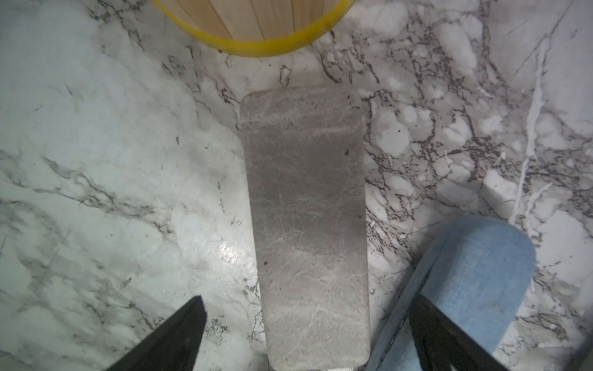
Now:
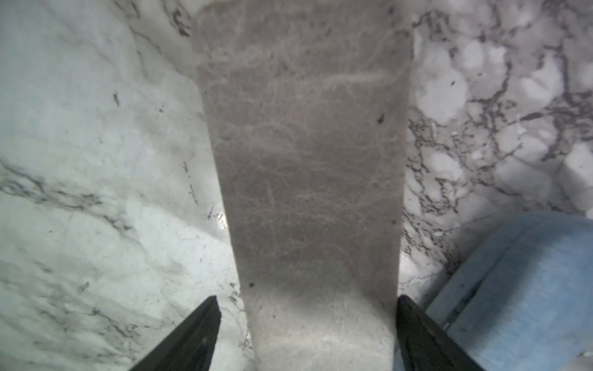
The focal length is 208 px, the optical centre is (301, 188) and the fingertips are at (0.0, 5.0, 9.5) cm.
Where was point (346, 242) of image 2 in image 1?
[330, 230]
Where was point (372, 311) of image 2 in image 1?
[350, 284]
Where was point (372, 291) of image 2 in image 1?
[349, 268]
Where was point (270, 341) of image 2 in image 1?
[276, 310]
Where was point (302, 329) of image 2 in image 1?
[300, 300]
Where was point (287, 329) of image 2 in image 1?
[289, 299]
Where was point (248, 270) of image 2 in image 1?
[263, 252]
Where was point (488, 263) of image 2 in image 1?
[435, 254]
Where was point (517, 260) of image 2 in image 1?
[450, 248]
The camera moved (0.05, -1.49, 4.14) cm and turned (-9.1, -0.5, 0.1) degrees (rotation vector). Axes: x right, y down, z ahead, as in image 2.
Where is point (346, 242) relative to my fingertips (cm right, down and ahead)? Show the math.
Match in image 1: (330, 230)
Lens distortion: small
With the camera's turn undone = (330, 230) rotated by (9.1, 0.5, -0.1) degrees = (331, 196)
Disparity in y = 196 - 242 = -46 px
Pixels from centre = 196 - 188 = 8 px
Depth = (focal length * move down - pixels from centre * move ahead) / disparity = (208 * (-1.49) - 8 * 4.14) / (-46) = (-309.92 - 33.12) / (-46) = -343.04 / (-46) = 7.5 cm
Right of the camera = (x - centre x) * depth / focal length = (346 - 301) * 7.5 / 208 = 1.6 cm
Down from the camera = (y - centre y) * depth / focal length = (242 - 188) * 7.5 / 208 = 1.9 cm
Offset = (right, down, depth) - fingertips = (1.6, 1.9, 7.5) - (0.0, 5.0, 9.5) = (1.6, -3.1, -2.0) cm
Is that point where the fingertips would close? no
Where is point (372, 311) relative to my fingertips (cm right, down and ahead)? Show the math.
Match in image 1: (350, 284)
Lens distortion: small
With the camera's turn undone = (350, 284) rotated by (9.1, 0.5, -0.1) degrees = (349, 246)
Disparity in y = 246 - 311 = -65 px
Pixels from centre = 246 - 188 = 58 px
Depth = (focal length * move down - pixels from centre * move ahead) / disparity = (208 * (-1.49) - 58 * 4.14) / (-65) = (-309.92 - 240.12) / (-65) = -550.04 / (-65) = 8.5 cm
Right of the camera ≈ 2.9 cm
Down from the camera ≈ 4.7 cm
Offset = (right, down, depth) - fingertips = (2.9, 4.7, 8.5) - (0.0, 5.0, 9.5) = (2.9, -0.3, -1.0) cm
Is that point where the fingertips would close? maybe
